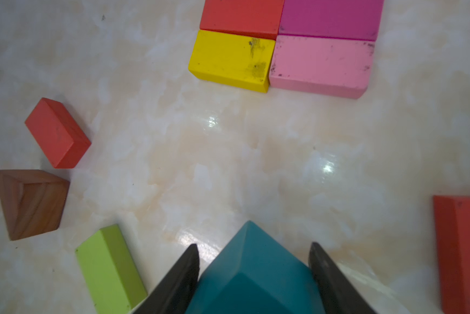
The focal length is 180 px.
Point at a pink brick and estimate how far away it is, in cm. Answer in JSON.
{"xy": [316, 65], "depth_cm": 11.6}
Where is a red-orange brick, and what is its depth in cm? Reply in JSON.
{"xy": [59, 136], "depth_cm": 15.7}
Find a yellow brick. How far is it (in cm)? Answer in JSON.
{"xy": [231, 59], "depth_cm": 12.9}
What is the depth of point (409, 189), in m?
0.111
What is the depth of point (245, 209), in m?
0.132
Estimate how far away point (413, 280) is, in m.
0.106
